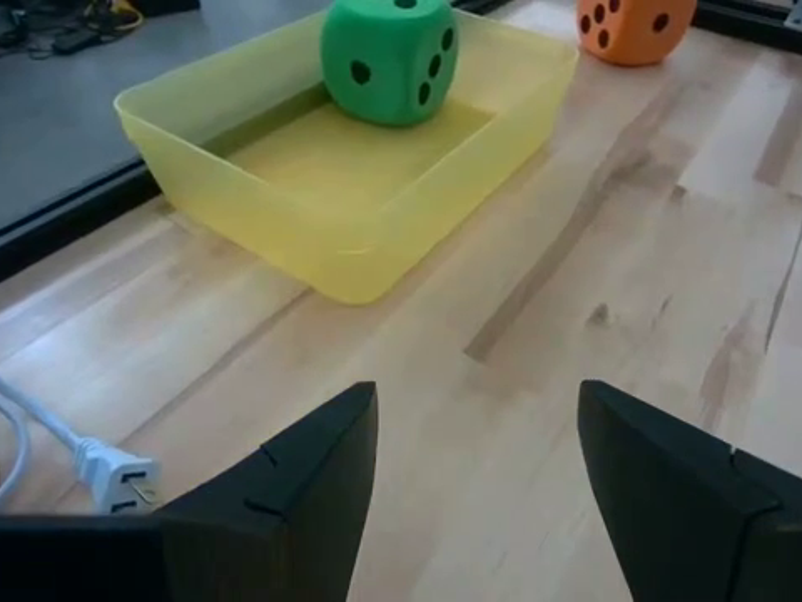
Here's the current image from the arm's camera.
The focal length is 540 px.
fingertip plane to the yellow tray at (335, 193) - 269 millimetres
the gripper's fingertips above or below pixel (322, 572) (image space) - Above
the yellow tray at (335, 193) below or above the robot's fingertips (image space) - Above
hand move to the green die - Left 41 millimetres, up 100 millimetres, forward 309 millimetres
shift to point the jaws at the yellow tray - Left 78 millimetres, up 3 millimetres
